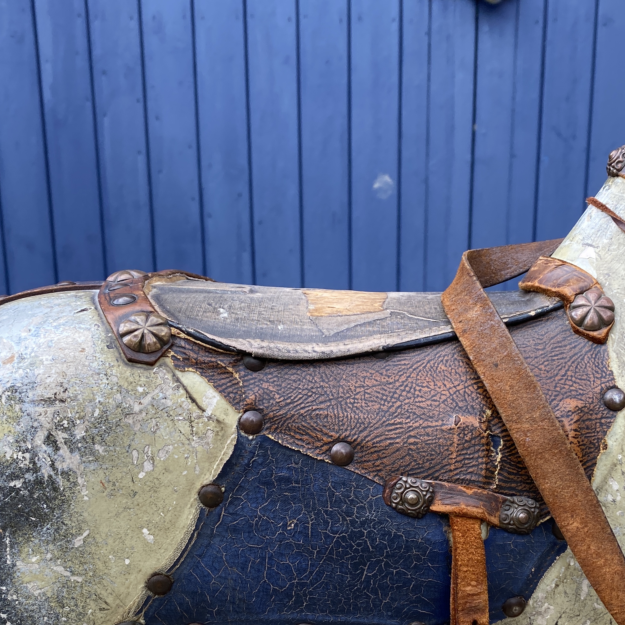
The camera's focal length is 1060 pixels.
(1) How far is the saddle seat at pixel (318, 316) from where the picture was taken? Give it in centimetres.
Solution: 64.9 centimetres
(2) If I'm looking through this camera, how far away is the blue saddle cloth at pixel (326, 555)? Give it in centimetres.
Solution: 60.6 centimetres
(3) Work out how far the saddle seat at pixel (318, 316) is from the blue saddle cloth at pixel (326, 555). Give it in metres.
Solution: 0.149 metres
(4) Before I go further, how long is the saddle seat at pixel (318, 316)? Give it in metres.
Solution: 0.243 metres
